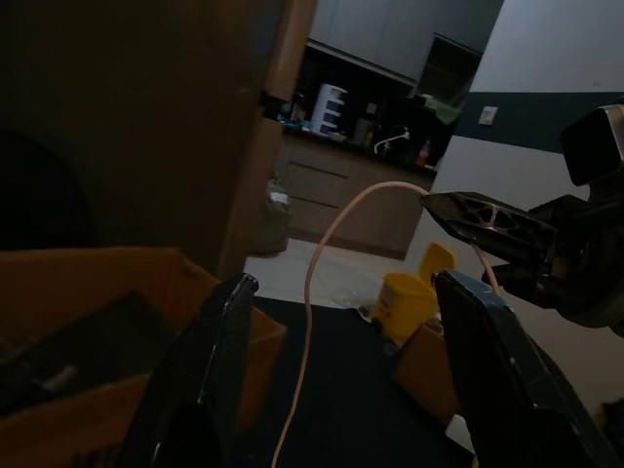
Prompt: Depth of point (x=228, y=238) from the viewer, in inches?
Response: 37 inches

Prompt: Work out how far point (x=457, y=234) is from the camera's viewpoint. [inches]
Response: 9 inches

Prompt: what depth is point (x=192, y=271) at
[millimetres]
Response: 787 millimetres

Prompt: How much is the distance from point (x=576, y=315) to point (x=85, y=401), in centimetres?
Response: 44 centimetres

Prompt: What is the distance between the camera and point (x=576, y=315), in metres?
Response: 0.23 metres

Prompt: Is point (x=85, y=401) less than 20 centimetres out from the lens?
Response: no

